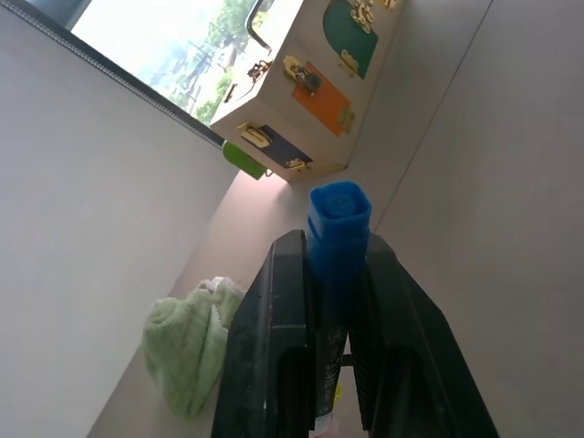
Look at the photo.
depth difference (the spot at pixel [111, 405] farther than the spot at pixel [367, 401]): 500 millimeters
